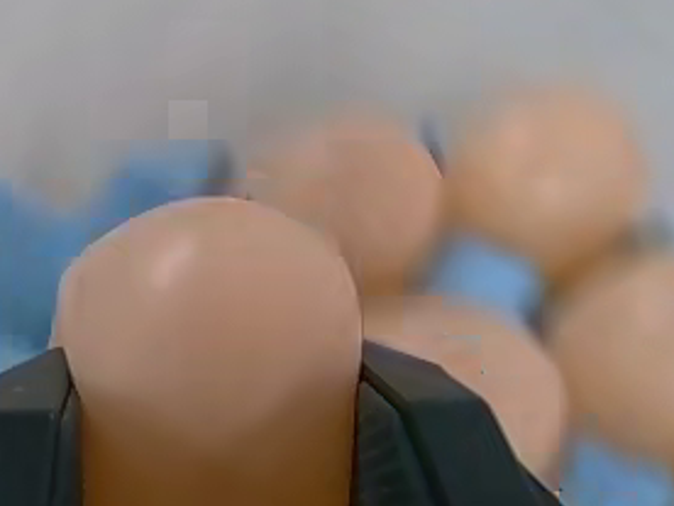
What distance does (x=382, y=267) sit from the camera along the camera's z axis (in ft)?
0.56

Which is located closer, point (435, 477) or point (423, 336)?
point (435, 477)

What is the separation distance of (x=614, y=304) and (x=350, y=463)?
0.296 ft

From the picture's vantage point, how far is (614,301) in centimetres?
16.6

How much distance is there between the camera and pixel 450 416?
77mm

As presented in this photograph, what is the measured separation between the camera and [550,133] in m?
0.19

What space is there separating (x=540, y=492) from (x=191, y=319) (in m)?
0.03

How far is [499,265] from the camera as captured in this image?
0.591ft

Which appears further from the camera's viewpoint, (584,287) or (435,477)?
(584,287)

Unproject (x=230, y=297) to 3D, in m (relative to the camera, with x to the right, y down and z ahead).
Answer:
(-0.009, 0.004, 0.084)

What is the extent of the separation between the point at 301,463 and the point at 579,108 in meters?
0.13

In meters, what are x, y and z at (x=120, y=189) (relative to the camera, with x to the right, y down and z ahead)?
(-0.042, -0.013, 0.186)

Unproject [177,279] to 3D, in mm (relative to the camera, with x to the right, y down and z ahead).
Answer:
(-14, 2, 84)

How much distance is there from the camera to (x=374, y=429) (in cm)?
8.1

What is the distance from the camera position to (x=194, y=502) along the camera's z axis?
0.08 metres

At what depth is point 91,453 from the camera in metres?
0.08

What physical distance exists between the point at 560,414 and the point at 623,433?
0.043 ft

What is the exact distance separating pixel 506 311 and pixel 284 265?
3.47 inches

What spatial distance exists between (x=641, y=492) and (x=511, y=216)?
0.186ft

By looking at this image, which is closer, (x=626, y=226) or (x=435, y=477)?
(x=435, y=477)

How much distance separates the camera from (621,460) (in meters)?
0.16
